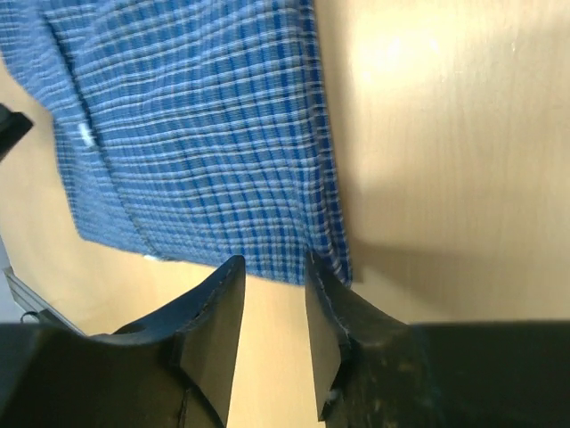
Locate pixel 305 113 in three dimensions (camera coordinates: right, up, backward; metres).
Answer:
(0.007, 0.037, -0.127)

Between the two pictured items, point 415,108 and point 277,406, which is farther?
point 277,406

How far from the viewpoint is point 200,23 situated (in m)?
0.13

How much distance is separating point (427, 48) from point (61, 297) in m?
0.53

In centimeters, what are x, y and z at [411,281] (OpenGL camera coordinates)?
(4.9, -2.5, -13.7)

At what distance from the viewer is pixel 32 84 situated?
0.712ft

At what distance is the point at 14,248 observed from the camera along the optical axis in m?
0.58

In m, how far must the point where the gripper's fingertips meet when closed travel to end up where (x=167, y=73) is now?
0.09

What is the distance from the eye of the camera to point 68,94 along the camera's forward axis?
0.612ft

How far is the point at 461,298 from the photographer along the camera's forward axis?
0.415 feet

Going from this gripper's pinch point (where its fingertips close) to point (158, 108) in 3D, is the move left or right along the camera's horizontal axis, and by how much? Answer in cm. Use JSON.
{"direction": "left", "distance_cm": 5.2}

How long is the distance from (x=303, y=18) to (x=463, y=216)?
0.290ft

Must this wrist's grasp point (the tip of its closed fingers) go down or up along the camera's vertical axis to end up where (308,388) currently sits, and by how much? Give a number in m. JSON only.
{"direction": "down", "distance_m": 0.078}

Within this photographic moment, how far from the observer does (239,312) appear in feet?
0.41

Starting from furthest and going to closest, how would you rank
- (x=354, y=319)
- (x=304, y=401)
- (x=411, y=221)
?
(x=304, y=401) → (x=411, y=221) → (x=354, y=319)

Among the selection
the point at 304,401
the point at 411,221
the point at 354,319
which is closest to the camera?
the point at 354,319

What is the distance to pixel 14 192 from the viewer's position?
474 mm

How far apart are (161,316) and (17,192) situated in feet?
1.67

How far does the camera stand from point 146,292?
297mm

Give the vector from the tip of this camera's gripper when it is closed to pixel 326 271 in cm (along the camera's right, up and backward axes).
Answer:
(1.9, 0.1, 3.0)

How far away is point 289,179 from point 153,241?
0.341 feet

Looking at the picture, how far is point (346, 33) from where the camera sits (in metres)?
0.12

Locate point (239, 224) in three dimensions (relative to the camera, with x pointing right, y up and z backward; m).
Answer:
(-0.022, -0.004, -0.164)

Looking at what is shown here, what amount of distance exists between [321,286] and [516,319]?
0.228 ft

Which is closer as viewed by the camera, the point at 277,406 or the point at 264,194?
the point at 264,194

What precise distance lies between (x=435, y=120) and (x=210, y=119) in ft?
0.28

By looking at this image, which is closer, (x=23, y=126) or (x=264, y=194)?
(x=264, y=194)
